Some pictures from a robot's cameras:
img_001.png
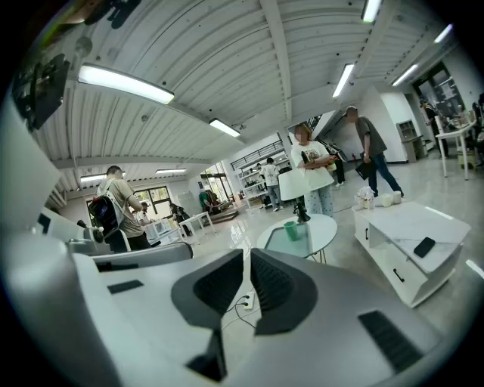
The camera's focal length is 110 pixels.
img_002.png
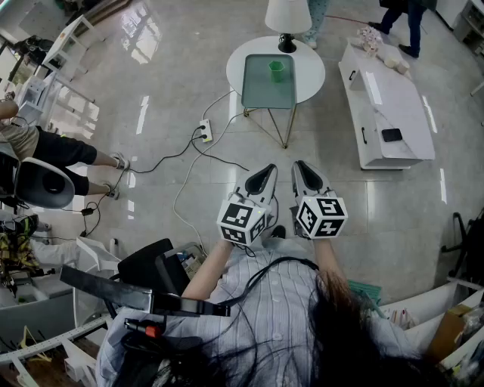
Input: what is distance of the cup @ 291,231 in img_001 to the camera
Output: The distance from the camera to the cup @ 291,231 in img_001 is 0.55 m.
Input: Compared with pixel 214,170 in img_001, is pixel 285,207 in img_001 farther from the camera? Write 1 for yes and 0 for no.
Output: 0
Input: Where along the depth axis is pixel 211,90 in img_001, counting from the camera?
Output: The scene depth at pixel 211,90 in img_001 is 1.63 m.
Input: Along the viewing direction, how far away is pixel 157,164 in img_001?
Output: Pixel 157,164 in img_001 sits 3.19 m from the camera.
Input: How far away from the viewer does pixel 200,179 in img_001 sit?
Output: The camera sees pixel 200,179 in img_001 at a depth of 5.01 m.
